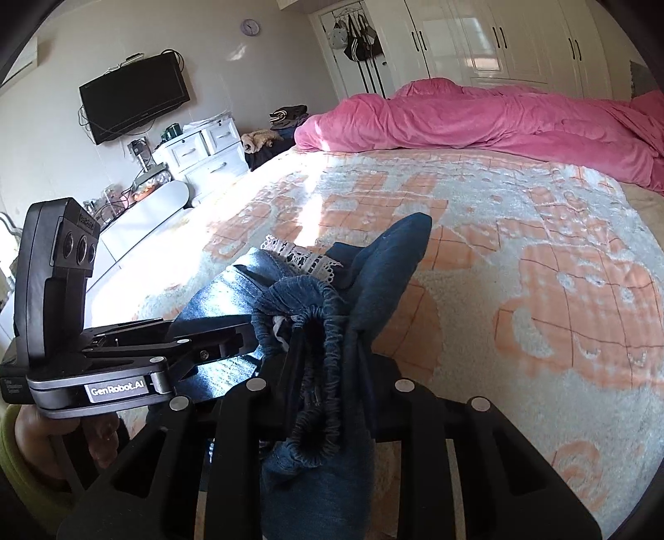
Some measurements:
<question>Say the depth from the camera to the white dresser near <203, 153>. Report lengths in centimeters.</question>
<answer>138.5</answer>
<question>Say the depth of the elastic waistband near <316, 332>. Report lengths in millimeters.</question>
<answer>123</answer>
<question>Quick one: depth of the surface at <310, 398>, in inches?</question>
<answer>4.2</answer>
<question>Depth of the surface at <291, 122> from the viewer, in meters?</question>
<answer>2.071</answer>
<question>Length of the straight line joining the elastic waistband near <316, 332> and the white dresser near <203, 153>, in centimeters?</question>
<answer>170.7</answer>
